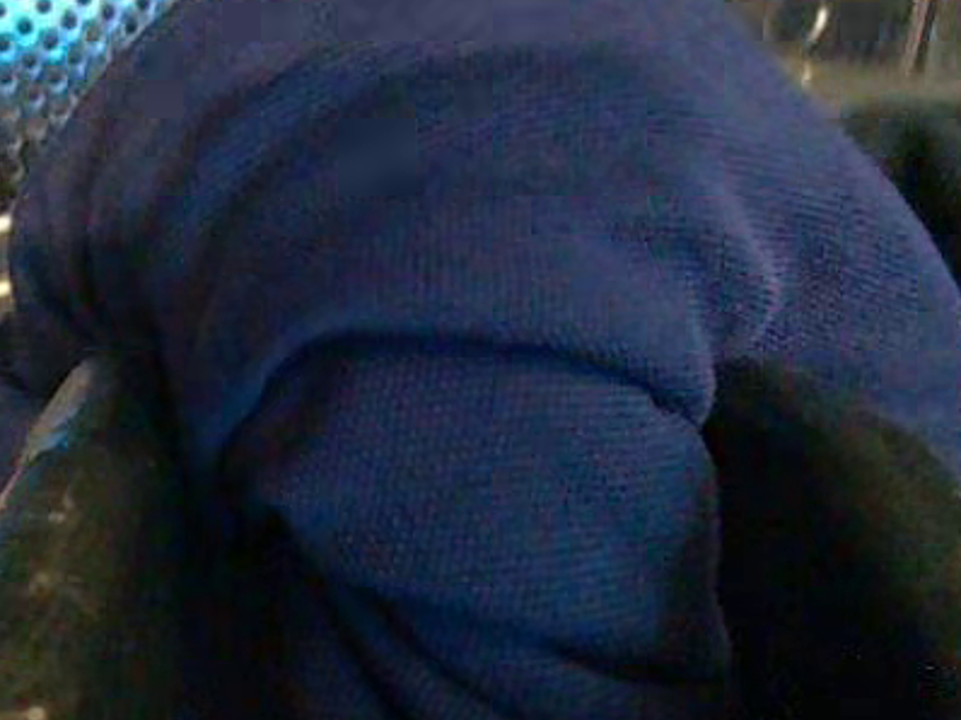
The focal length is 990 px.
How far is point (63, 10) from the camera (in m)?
0.46
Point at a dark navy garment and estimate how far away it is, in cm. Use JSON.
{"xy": [443, 196], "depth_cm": 7.6}
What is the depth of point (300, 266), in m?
0.08
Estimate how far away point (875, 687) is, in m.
0.07
